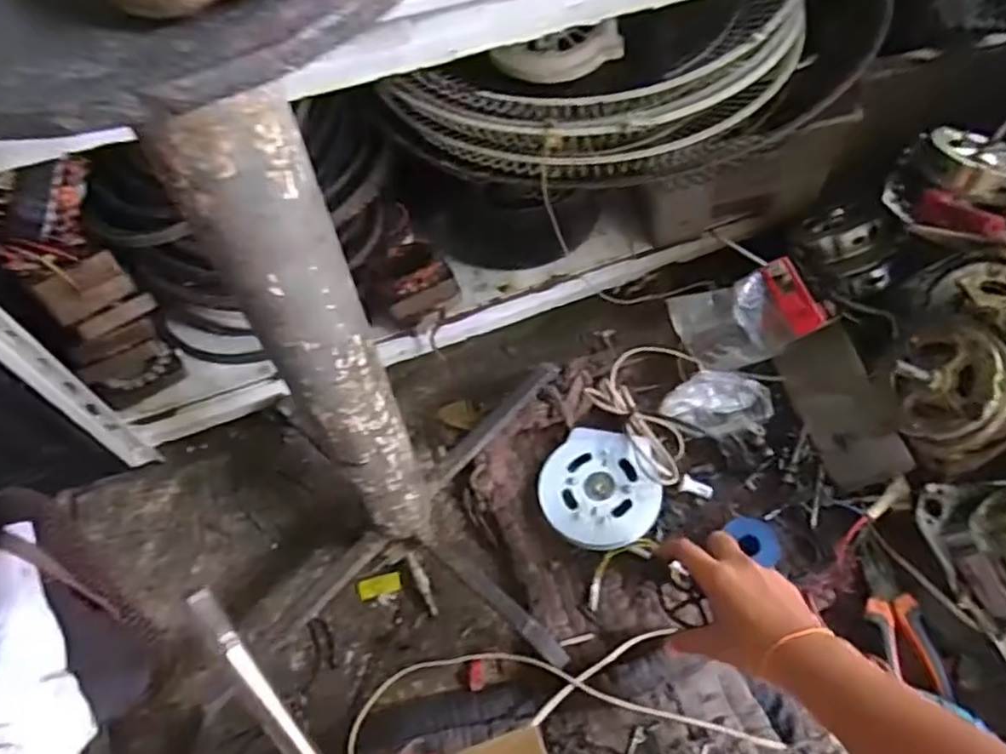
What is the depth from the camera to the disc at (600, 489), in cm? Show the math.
Edge pixels: (536, 489), (663, 489)
Real span across the view: about 13.0 cm
Span in the image = 663 - 536 = 127 px
Focal length: about 670 px
Depth = focal length * real span / span in the image = 670 * 13.0 / 127 = 68.6 cm
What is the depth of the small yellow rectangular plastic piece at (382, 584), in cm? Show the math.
Edge pixels: (356, 592), (401, 581)
Real span across the view: about 4.5 cm
Span in the image = sqrt((401 - 356)^2 + (592 - 581)^2) = 46 px
Depth = focal length * real span / span in the image = 670 * 4.5 / 46 = 65.5 cm
